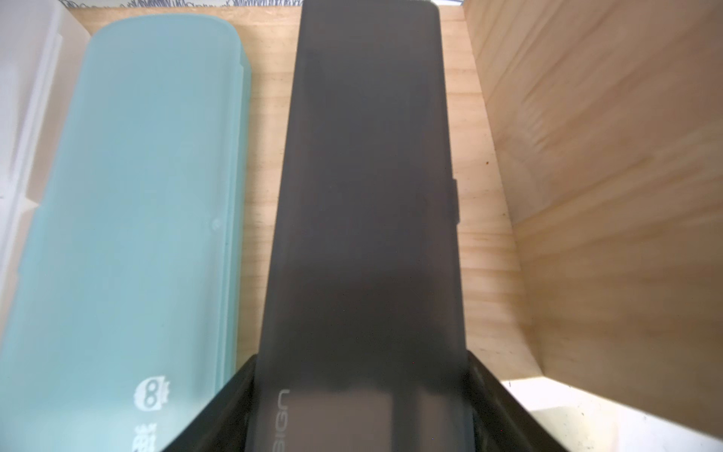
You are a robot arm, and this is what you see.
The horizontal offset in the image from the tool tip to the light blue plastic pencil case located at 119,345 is 8.3 centimeters left.
